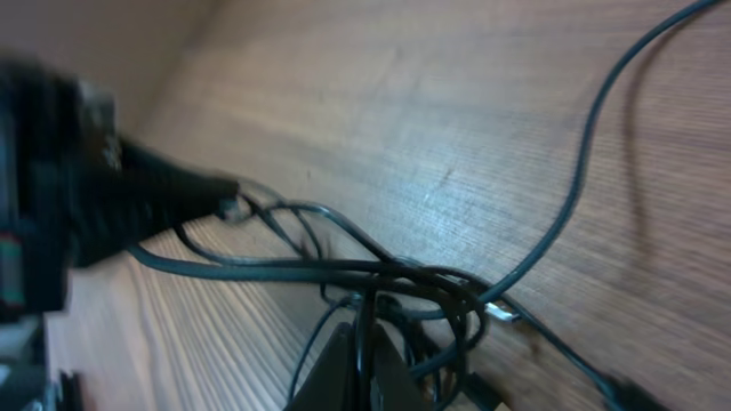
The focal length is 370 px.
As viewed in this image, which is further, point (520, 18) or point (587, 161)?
point (520, 18)

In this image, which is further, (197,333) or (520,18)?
(197,333)

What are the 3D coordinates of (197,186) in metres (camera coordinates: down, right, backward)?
(-0.009, -0.082, -0.183)

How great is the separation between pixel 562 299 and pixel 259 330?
20.2 cm

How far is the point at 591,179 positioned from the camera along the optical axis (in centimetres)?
17.3

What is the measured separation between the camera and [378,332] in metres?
0.085

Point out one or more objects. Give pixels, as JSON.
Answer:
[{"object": "knot", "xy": [399, 280]}]

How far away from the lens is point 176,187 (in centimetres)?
17.3

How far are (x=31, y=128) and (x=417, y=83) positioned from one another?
223 millimetres

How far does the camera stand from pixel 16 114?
13.6cm

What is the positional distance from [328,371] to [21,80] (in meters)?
0.168

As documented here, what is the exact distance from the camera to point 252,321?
0.914 feet

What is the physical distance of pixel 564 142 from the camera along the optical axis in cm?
18.9

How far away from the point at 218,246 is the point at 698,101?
353 millimetres

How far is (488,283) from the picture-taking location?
183mm

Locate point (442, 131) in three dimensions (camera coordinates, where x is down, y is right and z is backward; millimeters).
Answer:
(-47, 53, -241)

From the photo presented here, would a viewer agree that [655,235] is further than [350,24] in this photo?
No

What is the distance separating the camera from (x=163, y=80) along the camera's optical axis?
74.0cm
